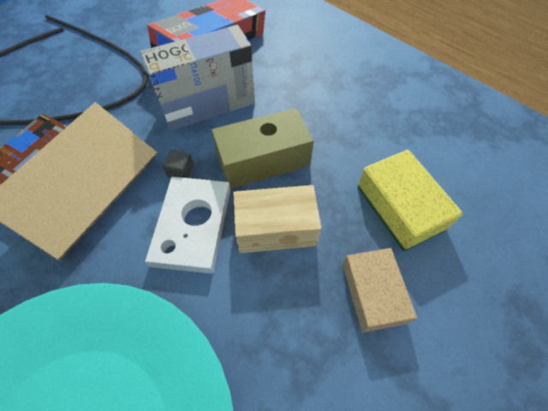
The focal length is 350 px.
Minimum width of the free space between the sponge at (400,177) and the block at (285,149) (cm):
6.1
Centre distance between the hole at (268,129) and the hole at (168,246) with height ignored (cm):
16.3
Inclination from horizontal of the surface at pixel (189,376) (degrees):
23
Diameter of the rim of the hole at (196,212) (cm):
3.3
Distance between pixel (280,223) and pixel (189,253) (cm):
9.6
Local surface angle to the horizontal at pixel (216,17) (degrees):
11
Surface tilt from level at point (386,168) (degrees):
0
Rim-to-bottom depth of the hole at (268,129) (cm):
1.3
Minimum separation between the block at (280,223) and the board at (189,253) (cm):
1.3
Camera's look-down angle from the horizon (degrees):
60
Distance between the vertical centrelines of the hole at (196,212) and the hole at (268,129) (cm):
11.7
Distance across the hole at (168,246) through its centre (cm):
1.5
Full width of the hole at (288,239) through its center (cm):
2.1
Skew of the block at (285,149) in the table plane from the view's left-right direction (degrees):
19
